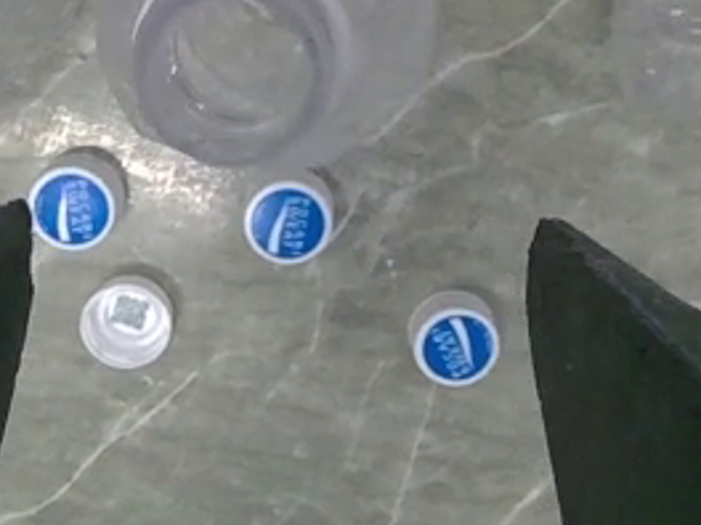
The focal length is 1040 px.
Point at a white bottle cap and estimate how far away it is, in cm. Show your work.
Position in the image: (123, 322)
Edge pixels: (126, 277), (126, 369)
Apparent size = 369 - 277 = 92 px
Physical size ≈ 3.3 cm
Distance = focal length × physical size / apparent size = 1040 × 3.3 / 92 = 37.3 cm
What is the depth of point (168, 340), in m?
0.359
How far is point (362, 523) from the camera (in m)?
0.387
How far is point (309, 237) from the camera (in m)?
0.346
